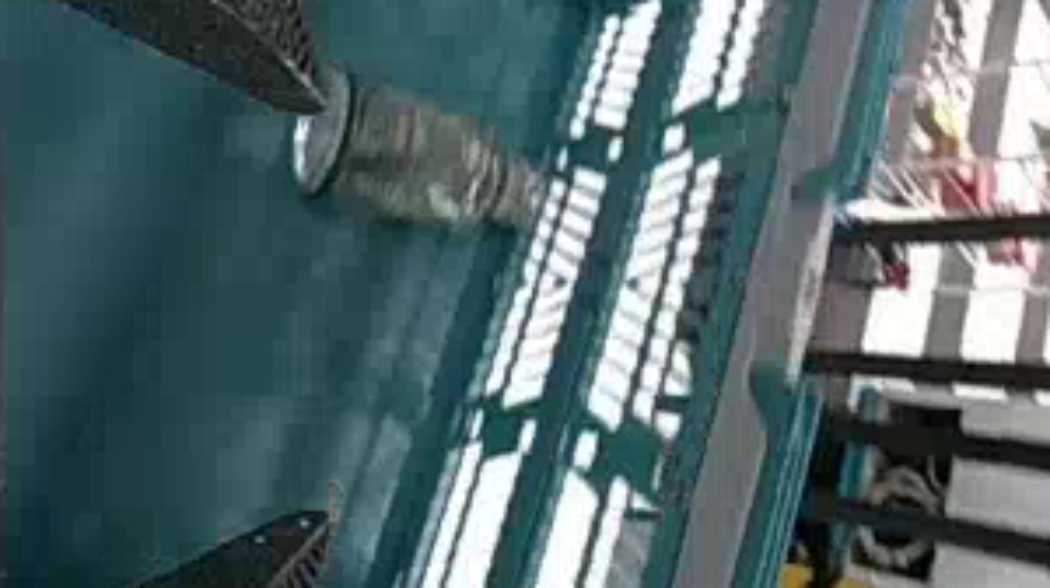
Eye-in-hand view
gripper opening for the bottle seen at <421, 162> (cm) ... 6.6
lens-to-bottle seen at <421, 162> distance (cm) ... 40.2
